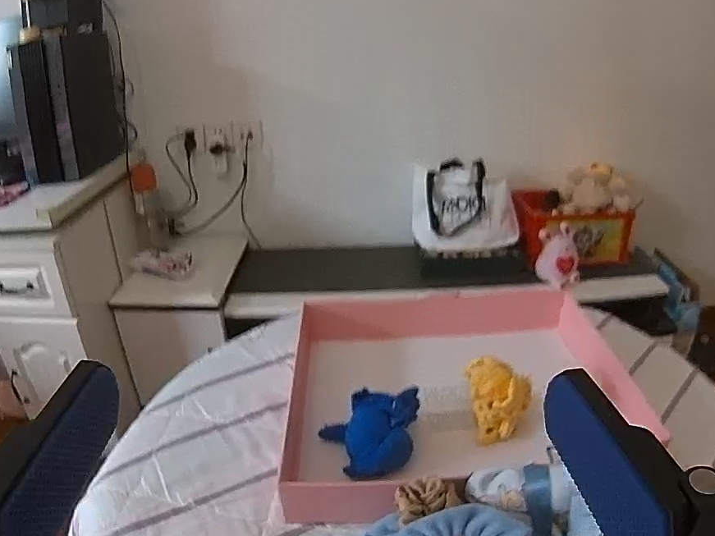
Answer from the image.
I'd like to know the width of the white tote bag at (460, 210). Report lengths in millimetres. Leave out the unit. 306
